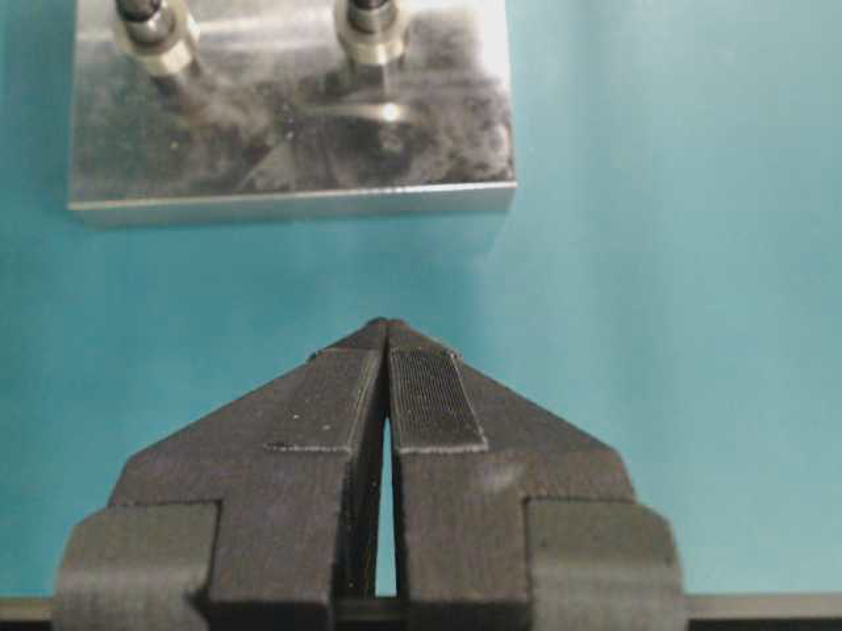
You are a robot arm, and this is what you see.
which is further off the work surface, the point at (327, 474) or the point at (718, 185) The point at (327, 474).
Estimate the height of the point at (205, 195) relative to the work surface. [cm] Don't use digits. Two centimetres.
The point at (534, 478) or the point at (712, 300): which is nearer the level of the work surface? The point at (712, 300).
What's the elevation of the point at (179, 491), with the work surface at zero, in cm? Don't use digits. Twenty-one centimetres.
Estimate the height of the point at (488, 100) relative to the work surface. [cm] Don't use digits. Two centimetres.
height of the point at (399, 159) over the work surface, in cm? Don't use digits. Two centimetres.
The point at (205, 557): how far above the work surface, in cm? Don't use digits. Twenty-one centimetres.
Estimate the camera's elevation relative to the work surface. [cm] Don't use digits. Twenty-eight centimetres.
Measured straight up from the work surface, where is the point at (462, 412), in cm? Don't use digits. Nineteen centimetres.
